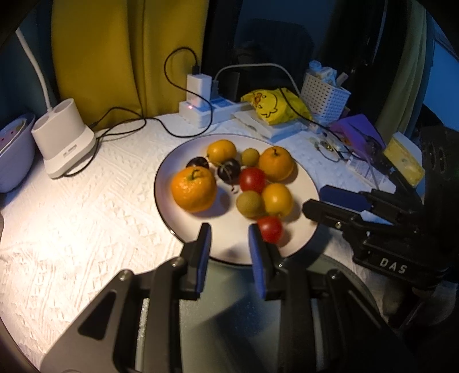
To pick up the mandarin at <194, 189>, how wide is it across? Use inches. 1.6 inches
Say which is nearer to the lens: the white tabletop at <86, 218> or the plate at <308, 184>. the white tabletop
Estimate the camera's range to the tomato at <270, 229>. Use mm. 145 millimetres
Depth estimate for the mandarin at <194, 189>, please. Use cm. 15.0 centimetres
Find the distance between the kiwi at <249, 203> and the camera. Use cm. 15.9 centimetres
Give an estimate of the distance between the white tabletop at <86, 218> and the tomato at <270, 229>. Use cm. 19.1 centimetres
